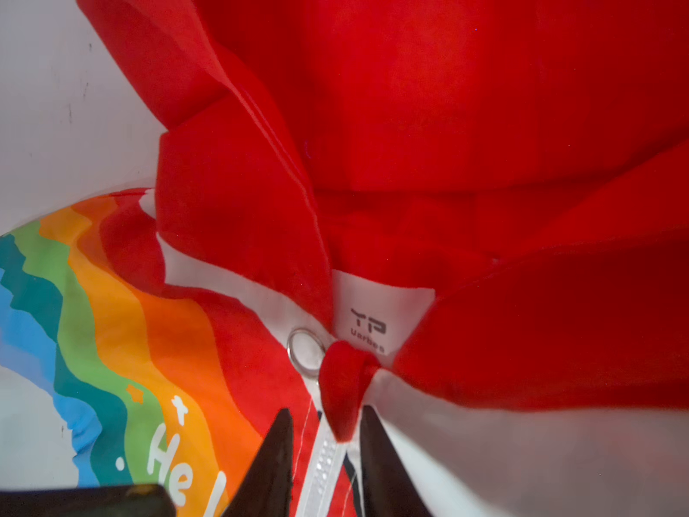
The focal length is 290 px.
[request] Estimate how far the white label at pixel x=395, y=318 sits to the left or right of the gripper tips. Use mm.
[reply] 25 to the right
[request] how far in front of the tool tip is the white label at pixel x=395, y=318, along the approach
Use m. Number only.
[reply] 0.030
